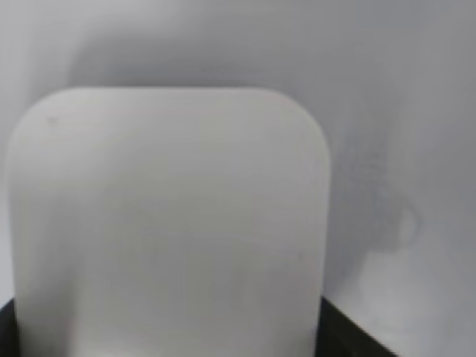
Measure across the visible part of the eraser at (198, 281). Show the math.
Actual span: about 6.2 cm
Edge pixels: (15, 281), (321, 281)
Span in pixels = 321 - 15 = 306 px
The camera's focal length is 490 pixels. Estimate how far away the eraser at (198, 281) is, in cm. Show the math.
Depth = focal length * actual span / span in pixels = 490 * 6.2 / 306 = 9.9 cm
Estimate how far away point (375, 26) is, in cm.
11.6
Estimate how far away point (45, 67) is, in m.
0.131
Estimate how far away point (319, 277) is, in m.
0.098
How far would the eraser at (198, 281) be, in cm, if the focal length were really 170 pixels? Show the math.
Depth = focal length * actual span / span in pixels = 170 * 6.2 / 306 = 3.4 cm
